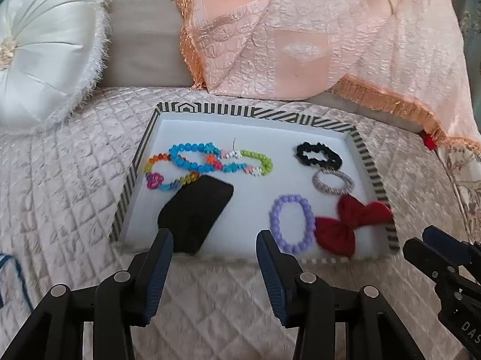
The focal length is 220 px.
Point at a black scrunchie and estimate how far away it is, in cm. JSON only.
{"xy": [317, 156], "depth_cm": 31.3}
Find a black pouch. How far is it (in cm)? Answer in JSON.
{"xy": [196, 214], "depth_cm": 21.3}
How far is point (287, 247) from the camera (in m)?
0.227
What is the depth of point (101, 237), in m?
0.234
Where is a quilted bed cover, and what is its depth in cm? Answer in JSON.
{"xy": [47, 199], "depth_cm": 25.6}
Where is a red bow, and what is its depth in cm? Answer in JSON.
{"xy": [353, 225], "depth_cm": 22.5}
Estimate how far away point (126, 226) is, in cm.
23.3
